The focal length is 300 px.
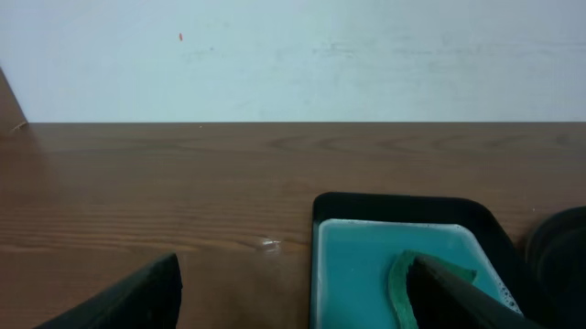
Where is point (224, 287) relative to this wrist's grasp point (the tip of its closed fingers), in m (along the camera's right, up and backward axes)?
(-0.065, -0.081, -0.181)

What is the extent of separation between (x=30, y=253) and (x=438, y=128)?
0.649m

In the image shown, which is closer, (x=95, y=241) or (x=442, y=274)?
(x=442, y=274)

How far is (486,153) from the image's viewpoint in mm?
501

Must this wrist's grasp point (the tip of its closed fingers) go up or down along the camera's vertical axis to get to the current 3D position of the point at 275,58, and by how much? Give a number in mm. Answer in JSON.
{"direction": "up", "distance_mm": 229}

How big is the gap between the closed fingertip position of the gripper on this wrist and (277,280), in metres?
0.205

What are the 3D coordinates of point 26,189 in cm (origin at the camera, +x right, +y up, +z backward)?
(-37.5, -3.4, -40.9)

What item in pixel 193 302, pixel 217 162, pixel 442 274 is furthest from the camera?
pixel 217 162

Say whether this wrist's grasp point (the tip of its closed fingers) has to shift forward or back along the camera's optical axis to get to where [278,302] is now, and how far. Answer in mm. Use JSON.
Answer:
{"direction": "forward", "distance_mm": 169}

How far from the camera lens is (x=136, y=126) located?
0.590 metres

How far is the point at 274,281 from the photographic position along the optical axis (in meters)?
0.284

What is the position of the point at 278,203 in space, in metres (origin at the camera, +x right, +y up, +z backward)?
(-0.021, -0.049, -0.384)

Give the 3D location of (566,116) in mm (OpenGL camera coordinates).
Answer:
(574, 103, -623)

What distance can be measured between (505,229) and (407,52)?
1.141 feet

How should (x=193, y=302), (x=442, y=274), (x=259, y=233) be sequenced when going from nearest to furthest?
(x=442, y=274) < (x=193, y=302) < (x=259, y=233)

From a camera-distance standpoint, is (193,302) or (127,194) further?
(127,194)

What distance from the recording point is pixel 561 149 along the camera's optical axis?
1.692 ft

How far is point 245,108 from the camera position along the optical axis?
0.589 m

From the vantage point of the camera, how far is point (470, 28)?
1.733 feet

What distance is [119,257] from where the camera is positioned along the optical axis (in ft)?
1.009

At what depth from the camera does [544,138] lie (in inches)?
21.84

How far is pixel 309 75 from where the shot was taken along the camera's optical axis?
55.8cm

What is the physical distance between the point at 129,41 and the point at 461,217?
589 mm

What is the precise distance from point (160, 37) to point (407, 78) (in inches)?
18.08

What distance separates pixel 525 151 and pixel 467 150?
0.103m

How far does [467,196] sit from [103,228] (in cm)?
46.0

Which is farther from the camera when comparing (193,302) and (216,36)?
(216,36)
